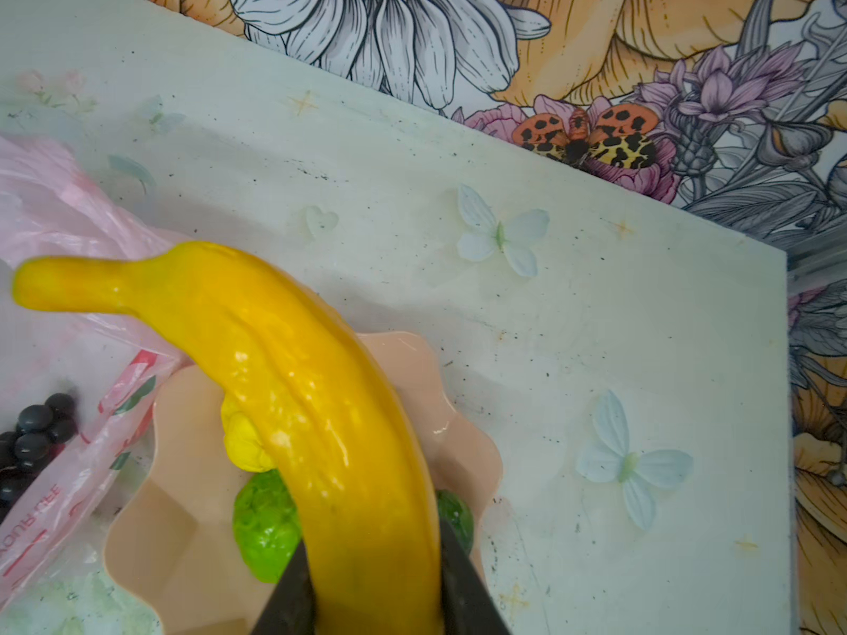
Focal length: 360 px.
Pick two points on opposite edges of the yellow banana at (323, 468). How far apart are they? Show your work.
Actual size ≈ 10.0 cm
Edges: (134, 261), (439, 595)
Size in pixels = √((439 − 134)² + (595 − 261)²) = 452 px
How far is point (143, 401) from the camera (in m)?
0.226
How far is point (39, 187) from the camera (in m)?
0.190
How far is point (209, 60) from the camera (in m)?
0.389
